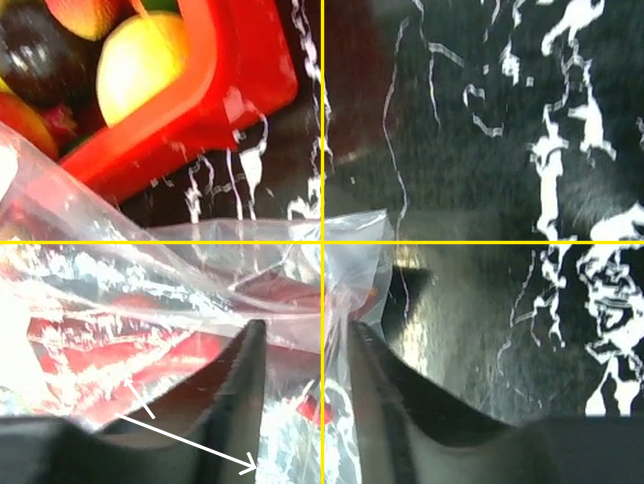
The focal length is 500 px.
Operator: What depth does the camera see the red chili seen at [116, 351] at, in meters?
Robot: 0.22 metres.
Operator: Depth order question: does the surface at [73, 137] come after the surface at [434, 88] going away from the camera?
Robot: Yes.
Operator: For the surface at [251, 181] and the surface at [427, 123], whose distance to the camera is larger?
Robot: The surface at [251, 181].
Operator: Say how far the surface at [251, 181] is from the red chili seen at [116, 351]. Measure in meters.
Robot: 0.11 metres.
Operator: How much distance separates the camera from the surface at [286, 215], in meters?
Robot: 0.26 metres.
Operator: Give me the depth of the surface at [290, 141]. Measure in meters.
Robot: 0.25 metres.
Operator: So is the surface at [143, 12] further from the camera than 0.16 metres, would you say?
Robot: Yes.
